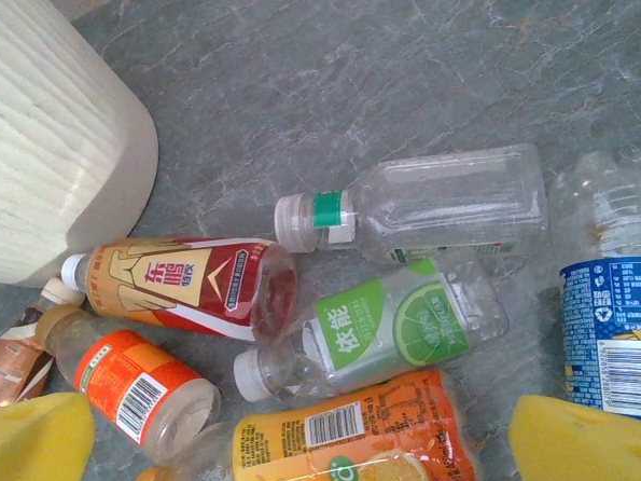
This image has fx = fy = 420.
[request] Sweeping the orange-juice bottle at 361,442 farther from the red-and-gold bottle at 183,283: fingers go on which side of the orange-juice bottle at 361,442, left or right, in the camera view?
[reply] Left.
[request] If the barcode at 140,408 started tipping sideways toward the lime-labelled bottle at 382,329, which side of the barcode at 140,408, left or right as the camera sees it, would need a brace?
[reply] Right.
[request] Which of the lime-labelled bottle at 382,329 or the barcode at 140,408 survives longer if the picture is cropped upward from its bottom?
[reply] The lime-labelled bottle.
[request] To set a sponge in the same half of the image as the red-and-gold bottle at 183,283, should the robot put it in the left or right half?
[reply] Left.
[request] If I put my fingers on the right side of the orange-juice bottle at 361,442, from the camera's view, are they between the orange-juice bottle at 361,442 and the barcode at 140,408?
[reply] No.
